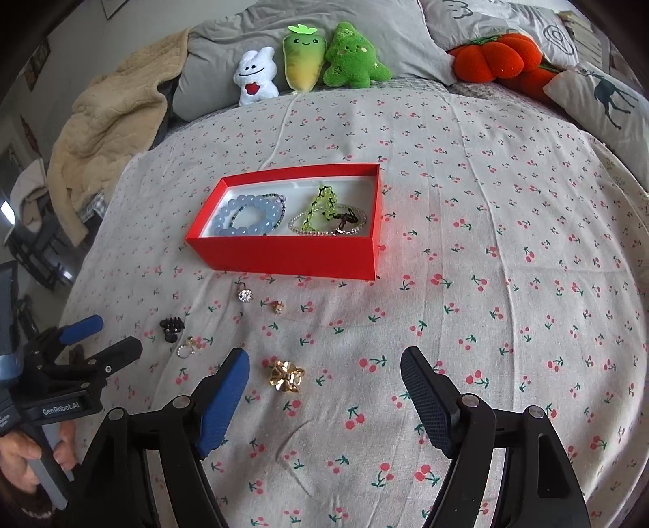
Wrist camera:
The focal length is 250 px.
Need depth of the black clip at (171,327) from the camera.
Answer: It's about 0.209 meters away.
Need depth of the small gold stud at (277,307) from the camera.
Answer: It's about 0.211 meters away.
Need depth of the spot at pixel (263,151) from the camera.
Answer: It's about 0.363 meters away.
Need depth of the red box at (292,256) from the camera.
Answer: It's about 0.205 meters away.
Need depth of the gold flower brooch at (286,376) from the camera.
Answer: It's about 0.178 meters away.
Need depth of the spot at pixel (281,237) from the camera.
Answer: It's about 0.183 meters away.
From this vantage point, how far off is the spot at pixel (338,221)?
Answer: Maybe 0.205 meters.
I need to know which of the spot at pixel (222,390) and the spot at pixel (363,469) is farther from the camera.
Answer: It's the spot at pixel (363,469).
